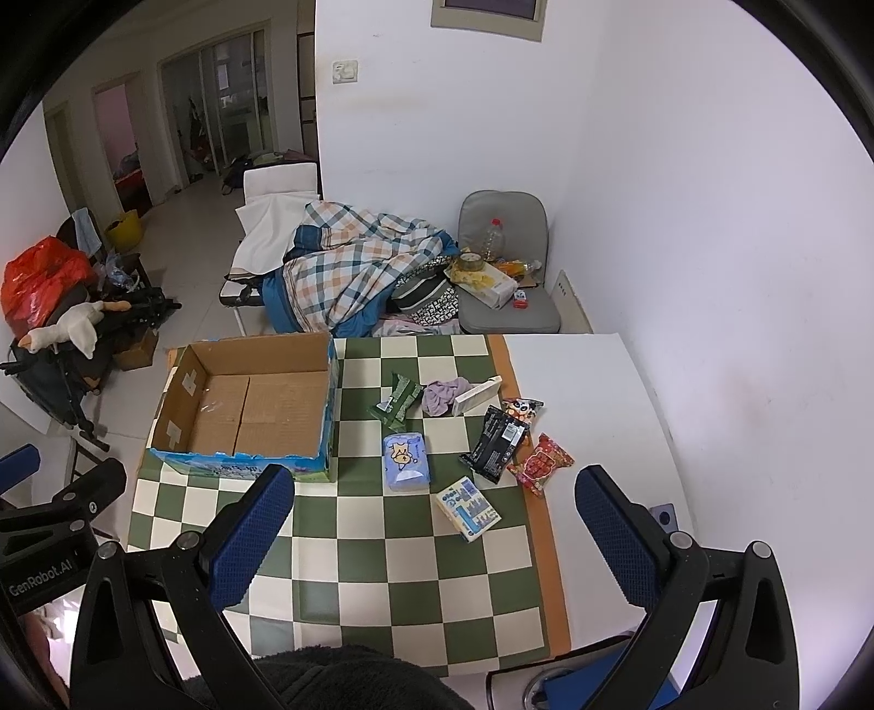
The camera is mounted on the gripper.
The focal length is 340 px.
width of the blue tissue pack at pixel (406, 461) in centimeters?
7.7

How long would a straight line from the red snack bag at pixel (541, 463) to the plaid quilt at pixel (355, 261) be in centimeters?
97.0

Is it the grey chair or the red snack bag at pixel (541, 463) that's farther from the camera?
grey chair

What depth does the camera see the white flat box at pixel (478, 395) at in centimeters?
64.0

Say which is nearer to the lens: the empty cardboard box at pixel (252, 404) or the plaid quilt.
empty cardboard box

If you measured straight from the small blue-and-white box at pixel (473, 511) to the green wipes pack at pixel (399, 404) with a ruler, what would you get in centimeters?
23.1

